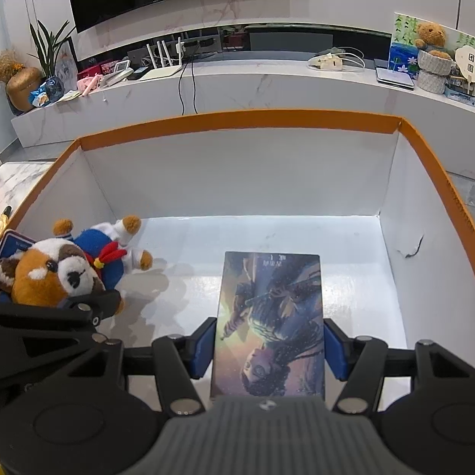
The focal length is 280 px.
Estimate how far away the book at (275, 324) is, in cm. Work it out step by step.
Actual size ~ 4.4 cm
Endpoints: (216, 324), (322, 325)
Size in pixels = sqrt((322 - 216)**2 + (325 - 324)**2) = 106 px
Distance = focal length * actual size / size in pixels = 280 * 4.4 / 106 = 11.6 cm
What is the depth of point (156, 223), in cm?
28.1
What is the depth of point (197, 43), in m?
1.055
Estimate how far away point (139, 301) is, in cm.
23.0
